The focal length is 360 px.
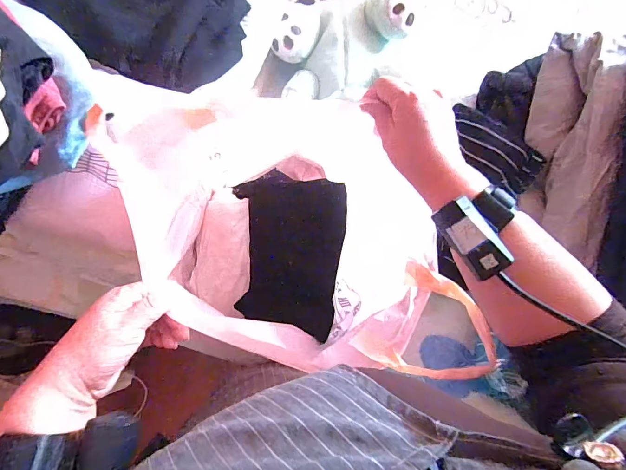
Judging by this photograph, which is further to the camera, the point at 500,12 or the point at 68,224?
the point at 500,12

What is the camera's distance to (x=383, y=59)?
2.491 feet

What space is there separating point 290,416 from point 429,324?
605 millimetres

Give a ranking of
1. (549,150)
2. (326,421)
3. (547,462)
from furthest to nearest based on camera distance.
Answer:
(549,150) > (326,421) > (547,462)

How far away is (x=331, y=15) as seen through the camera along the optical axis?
71.5 cm

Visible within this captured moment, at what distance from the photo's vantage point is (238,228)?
0.612 meters

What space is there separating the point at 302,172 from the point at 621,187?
58.5 cm

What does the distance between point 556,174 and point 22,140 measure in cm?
81.4

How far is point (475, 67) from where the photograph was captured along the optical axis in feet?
2.796

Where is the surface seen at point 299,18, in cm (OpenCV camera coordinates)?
(-2.6, -42.6, 70.6)

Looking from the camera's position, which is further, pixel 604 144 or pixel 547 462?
pixel 604 144

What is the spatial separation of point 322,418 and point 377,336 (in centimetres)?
24.6

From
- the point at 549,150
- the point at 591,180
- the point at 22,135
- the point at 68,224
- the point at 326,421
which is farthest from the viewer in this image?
the point at 549,150

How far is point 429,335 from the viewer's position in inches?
29.79

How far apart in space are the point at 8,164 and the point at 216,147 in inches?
14.27

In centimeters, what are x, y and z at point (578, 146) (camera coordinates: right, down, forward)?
(47.7, -15.9, 64.4)

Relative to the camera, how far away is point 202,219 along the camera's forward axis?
630mm

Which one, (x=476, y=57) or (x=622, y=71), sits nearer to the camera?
(x=622, y=71)

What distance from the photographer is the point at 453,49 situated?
0.869m

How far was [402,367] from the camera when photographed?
1.314 ft

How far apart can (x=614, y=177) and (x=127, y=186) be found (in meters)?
0.779

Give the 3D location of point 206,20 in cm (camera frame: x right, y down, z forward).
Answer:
(-16.1, -32.4, 54.3)

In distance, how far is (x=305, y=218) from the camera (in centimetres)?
62.4
